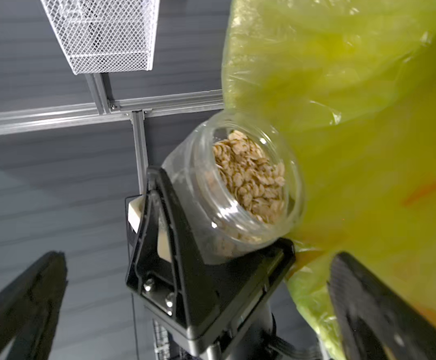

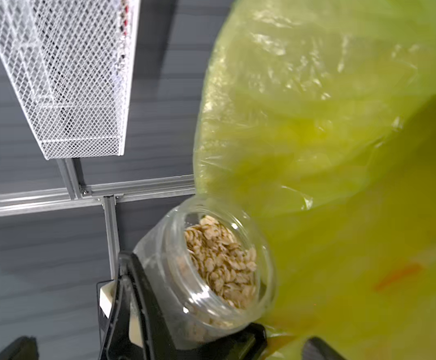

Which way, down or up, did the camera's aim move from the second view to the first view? down
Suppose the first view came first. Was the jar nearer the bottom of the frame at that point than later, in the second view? no
